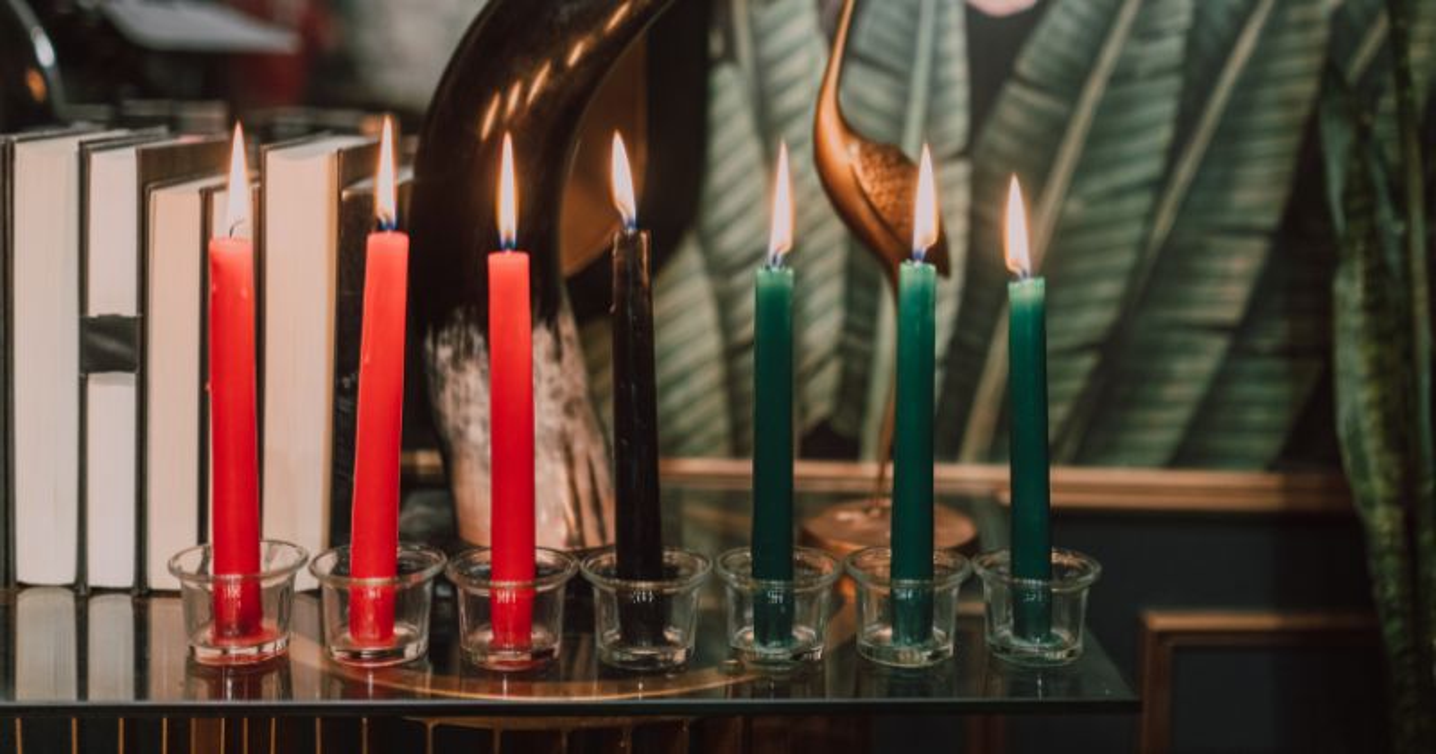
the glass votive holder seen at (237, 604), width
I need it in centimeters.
6.8 cm
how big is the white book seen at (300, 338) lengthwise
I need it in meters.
0.234 m
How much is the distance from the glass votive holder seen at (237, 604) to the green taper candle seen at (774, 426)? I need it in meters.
0.275 m
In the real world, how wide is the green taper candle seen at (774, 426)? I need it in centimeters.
1.9 cm
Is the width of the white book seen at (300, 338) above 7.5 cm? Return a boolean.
false
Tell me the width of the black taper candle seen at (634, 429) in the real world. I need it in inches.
0.7 in
